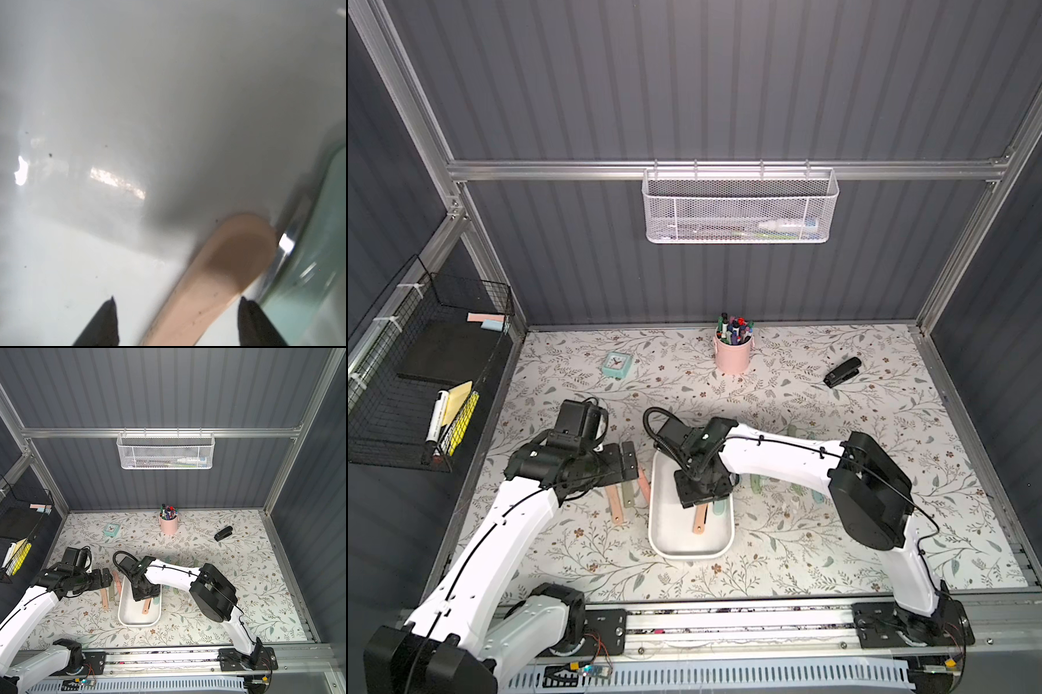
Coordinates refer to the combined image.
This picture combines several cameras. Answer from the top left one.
depth to the mint folding knife at <340, 228> (centimeters) = 8.8
the point at <116, 70>–the mint folding knife at <340, 228> distance (centimeters) = 9.1
depth at the point at <91, 111> (centimeters) = 9.3
the point at <303, 111> depth value (centimeters) = 8.2
